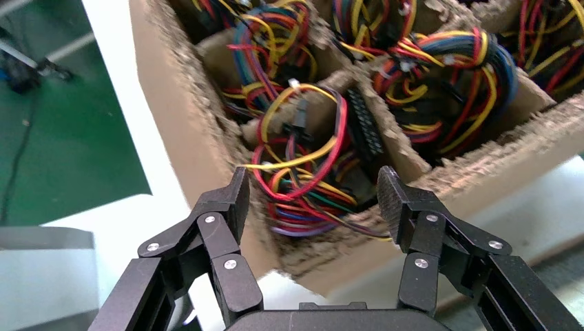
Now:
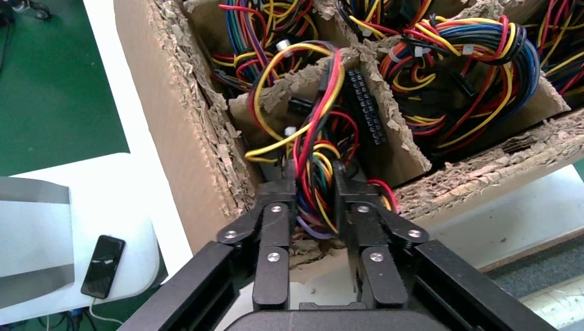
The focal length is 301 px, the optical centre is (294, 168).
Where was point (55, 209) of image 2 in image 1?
[79, 255]
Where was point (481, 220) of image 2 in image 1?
[499, 225]
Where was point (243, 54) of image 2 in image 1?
[251, 84]
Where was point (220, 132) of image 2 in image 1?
[235, 154]
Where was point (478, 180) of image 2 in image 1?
[476, 172]
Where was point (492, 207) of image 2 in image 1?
[508, 211]
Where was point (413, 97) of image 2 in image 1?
[409, 108]
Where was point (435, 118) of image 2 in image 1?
[432, 125]
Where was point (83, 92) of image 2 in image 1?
[102, 141]
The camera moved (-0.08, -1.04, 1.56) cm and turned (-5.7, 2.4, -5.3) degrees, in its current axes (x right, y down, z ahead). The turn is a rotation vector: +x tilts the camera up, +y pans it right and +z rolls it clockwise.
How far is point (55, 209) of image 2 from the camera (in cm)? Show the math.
Match in image 1: (79, 255)
Lens distortion: small
With the camera's turn undone = (79, 255) rotated by (5.7, -2.4, 5.3) degrees = (58, 205)
Shift in y = 205 - 209 = -4 px, too small to triangulate
Depth by eye ~ 80.4 cm
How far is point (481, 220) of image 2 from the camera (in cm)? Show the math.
Match in image 1: (499, 225)
Lens distortion: small
With the camera's turn undone = (499, 225) rotated by (5.7, -2.4, 5.3) degrees = (473, 211)
Shift in y = 211 - 220 = -9 px, too small to triangulate
Depth by eye ~ 41.4 cm
